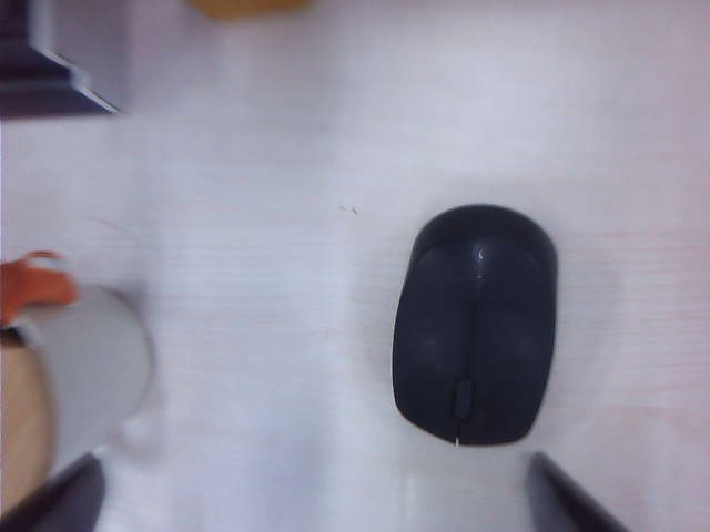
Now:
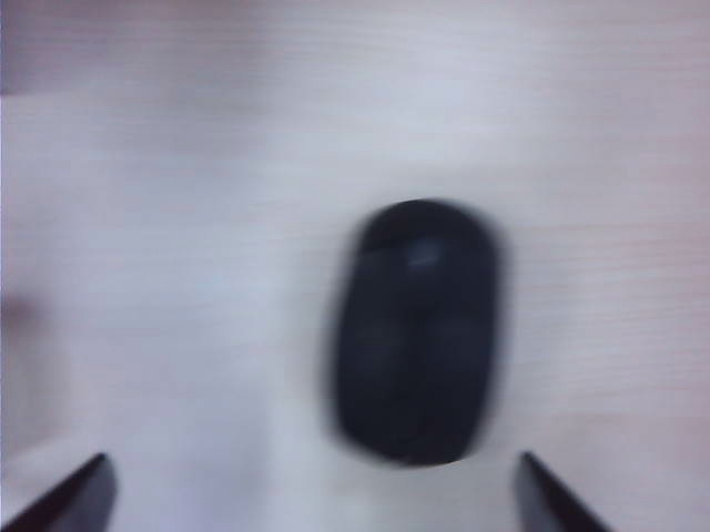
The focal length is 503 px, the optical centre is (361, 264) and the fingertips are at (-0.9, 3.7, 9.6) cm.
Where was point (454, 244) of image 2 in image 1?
[508, 244]
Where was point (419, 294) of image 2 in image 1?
[476, 287]
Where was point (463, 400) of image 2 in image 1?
[518, 386]
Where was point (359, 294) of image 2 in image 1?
[422, 286]
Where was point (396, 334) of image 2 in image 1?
[455, 324]
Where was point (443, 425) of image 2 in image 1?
[500, 407]
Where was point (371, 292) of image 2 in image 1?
[432, 284]
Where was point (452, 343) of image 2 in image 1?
[506, 333]
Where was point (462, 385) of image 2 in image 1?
[516, 371]
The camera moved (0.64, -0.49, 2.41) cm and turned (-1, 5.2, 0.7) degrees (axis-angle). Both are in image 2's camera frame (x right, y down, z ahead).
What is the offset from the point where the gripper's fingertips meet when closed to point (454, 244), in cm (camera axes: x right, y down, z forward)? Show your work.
Same point in image 1: (508, 244)
Lens distortion: small
With the camera's turn undone = (508, 244) rotated by (1, -5.2, -0.7) degrees = (459, 234)
Disparity in y = 234 - 244 = -10 px
Pixels from centre = 234 - 264 = -30 px
Depth = (focal length · move down - pixels from centre · move ahead) / disparity = (503 · (-0.49) - (-30) · 2.41) / (-10) = (-246.47 - (-72.3)) / (-10) = -174.17 / (-10) = 17.4 cm
Right of the camera = (x - centre x) · depth / focal length = (454 - 361) · 17.4 / 503 = 3.2 cm
Down from the camera = (y - centre y) · depth / focal length = (244 - 264) · 17.4 / 503 = -0.7 cm
From the fingertips = (right, down, depth) - fingertips = (3.2, -0.7, 17.4) - (-0.9, 3.7, 9.6) = (4.1, -4.4, 7.8) cm
Would closing now pinch that exact spot? no
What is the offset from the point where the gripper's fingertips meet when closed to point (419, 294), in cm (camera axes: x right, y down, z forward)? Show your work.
Same point in image 1: (476, 287)
Lens distortion: small
With the camera's turn undone = (476, 287) rotated by (1, -5.2, -0.7) degrees = (429, 277)
Disparity in y = 277 - 294 = -17 px
Pixels from centre = 277 - 264 = 13 px
Depth = (focal length · move down - pixels from centre · move ahead) / disparity = (503 · (-0.49) - 13 · 2.41) / (-17) = (-246.47 - 31.33) / (-17) = -277.8 / (-17) = 16.3 cm
Right of the camera = (x - centre x) · depth / focal length = (419 - 361) · 16.3 / 503 = 1.9 cm
Down from the camera = (y - centre y) · depth / focal length = (294 - 264) · 16.3 / 503 = 1.0 cm
From the fingertips = (right, down, depth) - fingertips = (1.9, 1.0, 16.3) - (-0.9, 3.7, 9.6) = (2.8, -2.7, 6.7) cm
Would closing now pinch that exact spot? no
